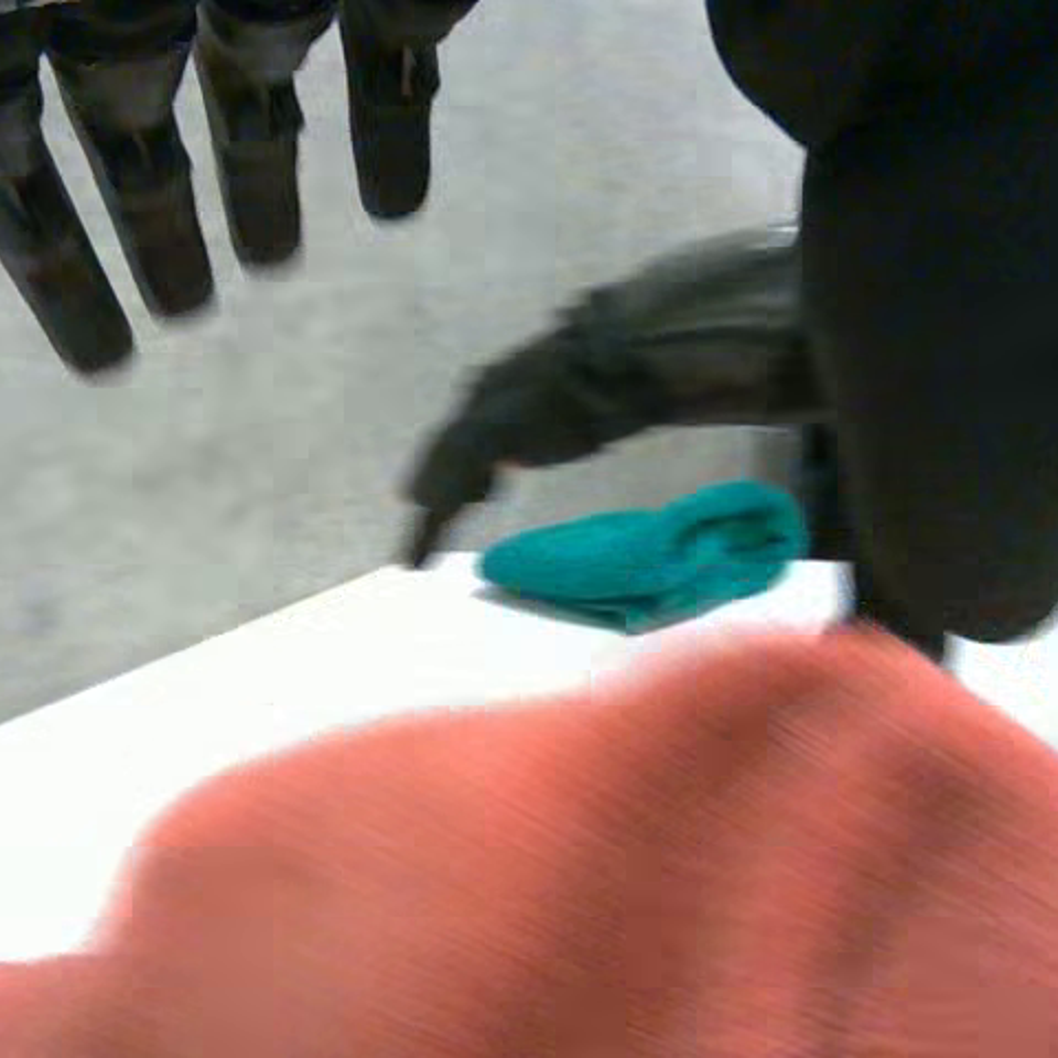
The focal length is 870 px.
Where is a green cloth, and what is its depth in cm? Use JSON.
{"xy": [644, 552], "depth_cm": 60.0}
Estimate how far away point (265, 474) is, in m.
0.849
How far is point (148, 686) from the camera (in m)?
0.695
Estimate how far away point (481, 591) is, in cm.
78.4
